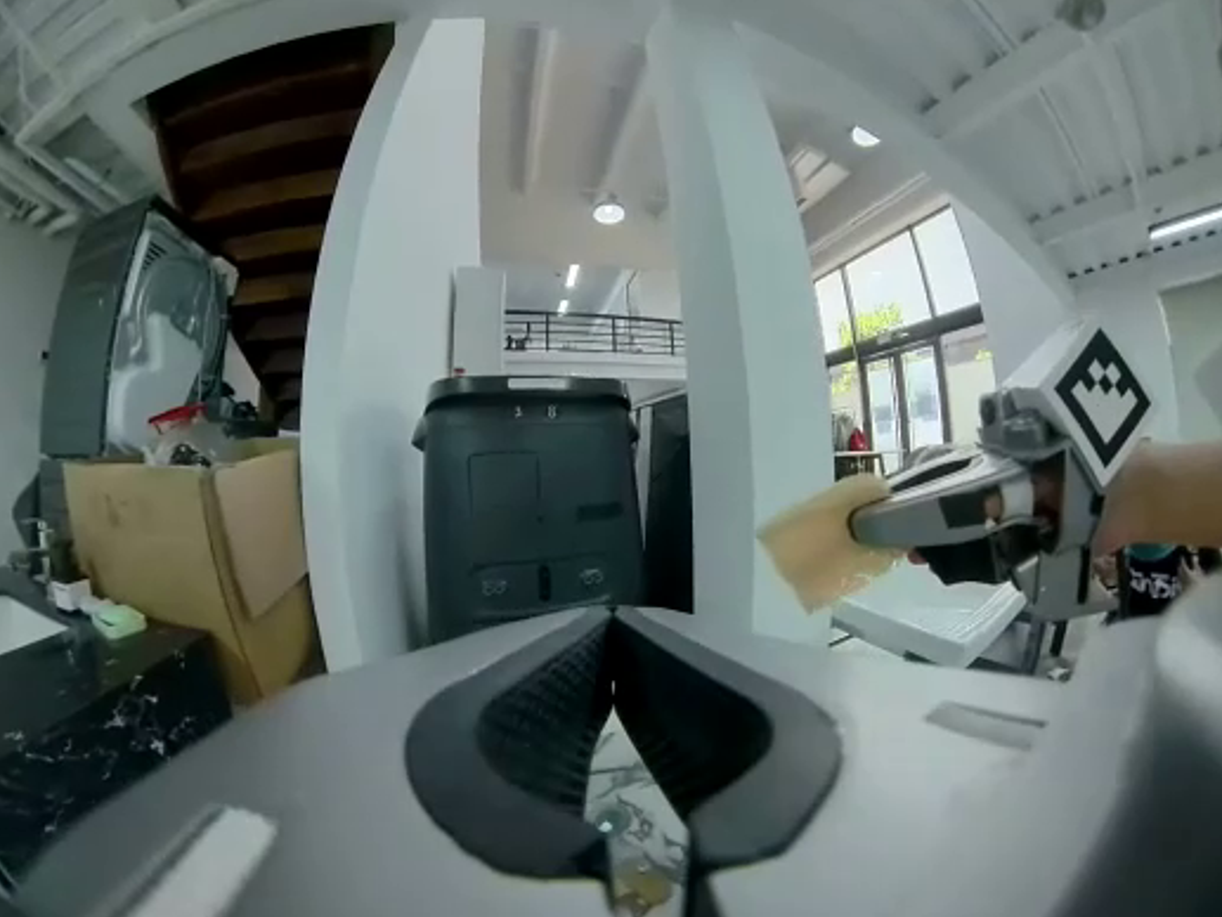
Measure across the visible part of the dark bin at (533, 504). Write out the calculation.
Real span ≈ 51.3 cm
Edges: (427, 511), (637, 494)
Apparent span = sqrt((637 - 427)^2 + (511 - 494)^2) = 211 px
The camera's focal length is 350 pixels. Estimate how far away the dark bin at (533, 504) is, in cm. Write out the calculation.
Distance from the camera = focal length * real span / apparent span = 350 * 51.3 / 211 = 85.1 cm
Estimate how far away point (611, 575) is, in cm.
85.3
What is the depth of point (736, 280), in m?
0.621
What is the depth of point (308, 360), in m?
0.611
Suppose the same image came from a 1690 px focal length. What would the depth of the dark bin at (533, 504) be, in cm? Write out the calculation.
Distance from the camera = focal length * real span / apparent span = 1690 * 51.3 / 211 = 410.9 cm
